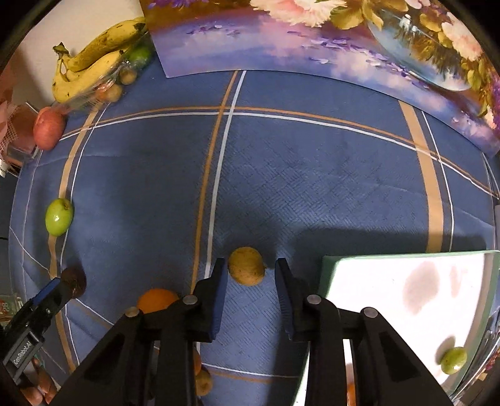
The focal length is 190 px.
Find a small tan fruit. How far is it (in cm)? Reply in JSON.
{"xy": [246, 265], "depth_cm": 11.8}
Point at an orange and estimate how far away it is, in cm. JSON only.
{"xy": [156, 300], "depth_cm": 11.1}
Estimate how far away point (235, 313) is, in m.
0.131
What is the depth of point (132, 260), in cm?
14.4
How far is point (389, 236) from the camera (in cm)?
12.3
